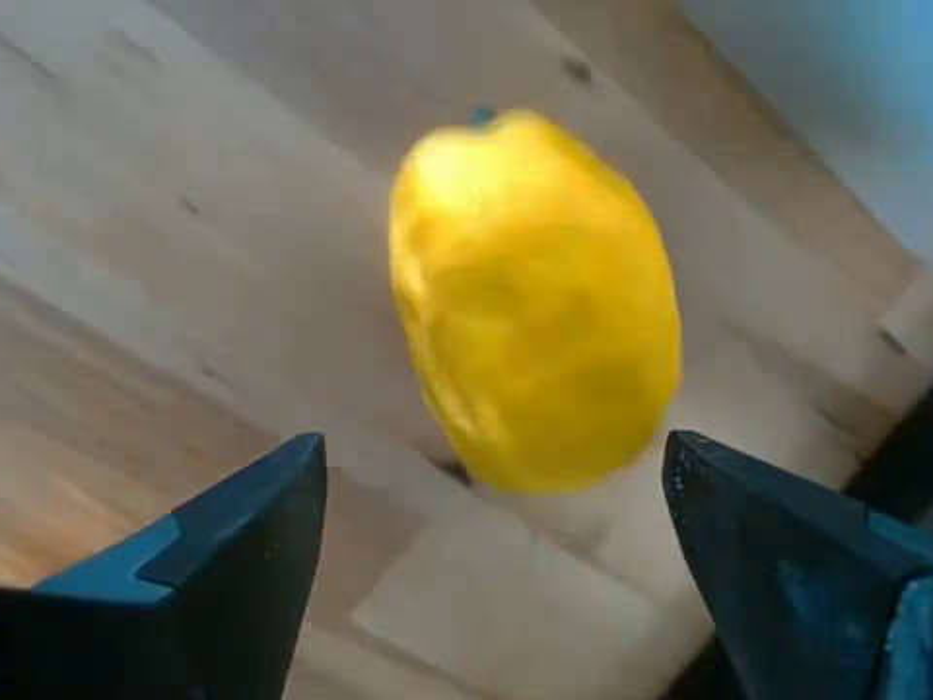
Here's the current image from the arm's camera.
> How far must the arm move sideways so the gripper is aligned with the lemon @ [537, 298]?
0.2 centimeters right or so.
> To center the gripper's aim on the lemon @ [537, 298], which vertical direction in the camera picture?
I'd say up.
